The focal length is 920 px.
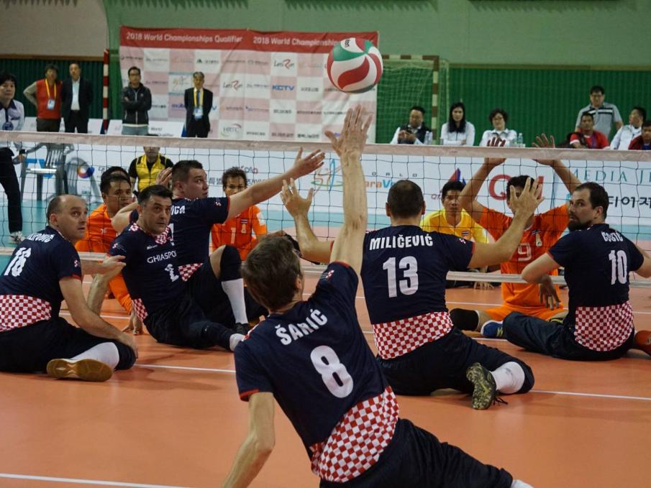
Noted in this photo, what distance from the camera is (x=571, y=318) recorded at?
679cm

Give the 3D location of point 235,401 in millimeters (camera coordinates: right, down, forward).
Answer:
(-542, 950, 5519)

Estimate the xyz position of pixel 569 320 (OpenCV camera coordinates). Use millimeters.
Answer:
(1809, 571, 6831)

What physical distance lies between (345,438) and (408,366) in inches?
99.9

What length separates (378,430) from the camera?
3.08 meters

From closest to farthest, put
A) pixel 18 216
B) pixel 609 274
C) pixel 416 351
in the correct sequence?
pixel 416 351
pixel 609 274
pixel 18 216

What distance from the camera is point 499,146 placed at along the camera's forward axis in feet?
26.4

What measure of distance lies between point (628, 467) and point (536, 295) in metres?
3.68

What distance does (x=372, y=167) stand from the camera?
16391 mm

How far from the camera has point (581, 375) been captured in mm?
6436

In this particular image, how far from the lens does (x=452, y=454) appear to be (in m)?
3.24

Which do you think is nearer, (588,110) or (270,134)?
(588,110)

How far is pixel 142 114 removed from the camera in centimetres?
1958

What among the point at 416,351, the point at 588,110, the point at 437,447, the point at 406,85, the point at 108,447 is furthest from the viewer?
the point at 406,85

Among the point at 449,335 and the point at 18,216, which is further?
the point at 18,216

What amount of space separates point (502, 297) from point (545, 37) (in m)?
15.3

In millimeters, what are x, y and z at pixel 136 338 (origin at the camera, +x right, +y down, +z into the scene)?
(-1564, 779, 7554)

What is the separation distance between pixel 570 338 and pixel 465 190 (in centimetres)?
205

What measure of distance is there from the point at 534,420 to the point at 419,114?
40.5 feet

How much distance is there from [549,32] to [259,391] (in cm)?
2117

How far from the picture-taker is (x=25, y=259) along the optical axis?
5880mm

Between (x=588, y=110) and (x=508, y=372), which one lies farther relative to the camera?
(x=588, y=110)

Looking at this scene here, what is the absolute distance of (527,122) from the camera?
23.1m
